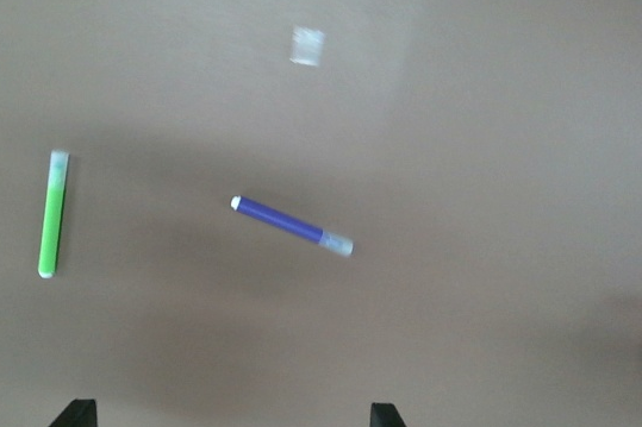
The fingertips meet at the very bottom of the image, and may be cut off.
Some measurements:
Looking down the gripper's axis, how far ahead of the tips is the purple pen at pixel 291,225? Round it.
Around 0.31 m.
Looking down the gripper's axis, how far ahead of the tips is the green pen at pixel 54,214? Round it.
Around 0.30 m.
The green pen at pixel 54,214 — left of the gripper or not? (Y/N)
Y.
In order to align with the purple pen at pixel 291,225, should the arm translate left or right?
Right.
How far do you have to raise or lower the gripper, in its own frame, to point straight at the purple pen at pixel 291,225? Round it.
0.05 m up.
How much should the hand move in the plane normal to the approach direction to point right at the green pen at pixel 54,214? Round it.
0.20 m left and 0.06 m up.
